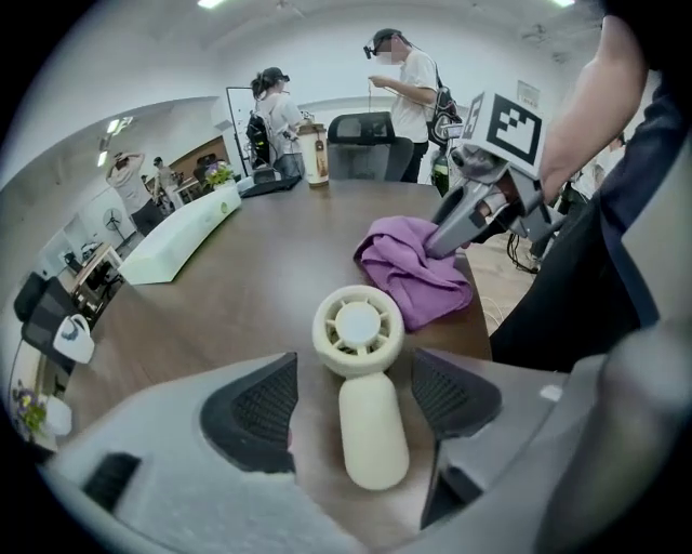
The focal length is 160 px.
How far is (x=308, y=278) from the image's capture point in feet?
0.684

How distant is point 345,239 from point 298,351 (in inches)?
7.19

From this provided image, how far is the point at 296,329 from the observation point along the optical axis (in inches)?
6.28

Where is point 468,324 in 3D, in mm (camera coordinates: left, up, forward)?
(-126, -55, 151)

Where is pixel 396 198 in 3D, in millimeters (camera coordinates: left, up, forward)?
(-112, 191, 386)

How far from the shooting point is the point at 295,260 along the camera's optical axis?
0.771 ft

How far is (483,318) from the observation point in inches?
6.04

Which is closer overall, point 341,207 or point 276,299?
point 276,299

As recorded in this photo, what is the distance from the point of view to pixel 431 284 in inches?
6.35

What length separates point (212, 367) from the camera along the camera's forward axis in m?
0.127

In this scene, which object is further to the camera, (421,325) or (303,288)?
(303,288)

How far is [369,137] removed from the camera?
693 mm

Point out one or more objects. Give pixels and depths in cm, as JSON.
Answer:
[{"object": "small cream hand-held fan", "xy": [359, 330], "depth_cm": 11.6}]

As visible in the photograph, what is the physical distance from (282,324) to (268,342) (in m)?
0.024

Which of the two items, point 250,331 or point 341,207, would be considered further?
point 341,207

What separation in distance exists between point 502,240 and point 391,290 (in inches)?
86.92

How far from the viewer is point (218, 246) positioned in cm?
28.2

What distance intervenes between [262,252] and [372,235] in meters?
0.186
